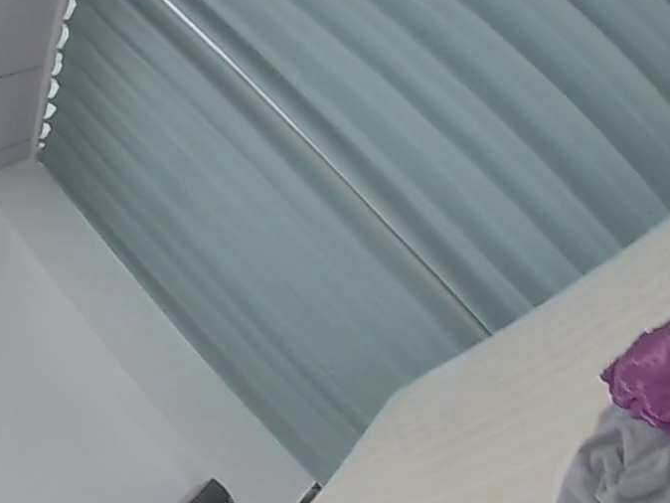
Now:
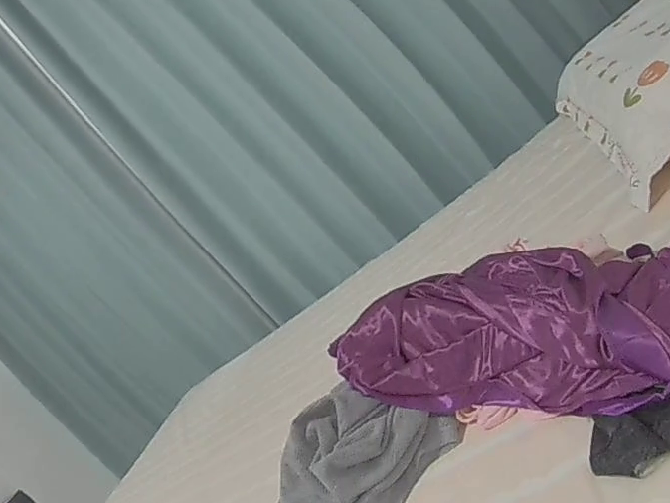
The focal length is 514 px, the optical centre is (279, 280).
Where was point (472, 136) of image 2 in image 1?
out of view
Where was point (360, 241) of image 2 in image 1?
[579, 243]
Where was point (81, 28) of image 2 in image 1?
[281, 35]
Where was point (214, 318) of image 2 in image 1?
[409, 318]
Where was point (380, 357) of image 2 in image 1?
[666, 387]
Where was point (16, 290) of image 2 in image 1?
[218, 288]
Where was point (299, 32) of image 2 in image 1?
[508, 29]
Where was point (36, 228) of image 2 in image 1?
[239, 229]
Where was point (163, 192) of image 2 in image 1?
[370, 194]
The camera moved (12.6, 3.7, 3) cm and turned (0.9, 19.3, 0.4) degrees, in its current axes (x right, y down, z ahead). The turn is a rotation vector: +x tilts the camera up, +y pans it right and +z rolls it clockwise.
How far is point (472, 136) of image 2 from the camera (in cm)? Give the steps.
Same point in image 1: out of view, so can't triangulate
Depth by eye ~ 147.1 cm
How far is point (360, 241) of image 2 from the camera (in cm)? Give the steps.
Same point in image 1: (579, 243)
Lens distortion: too large to triangulate
Depth by eye ~ 173.7 cm
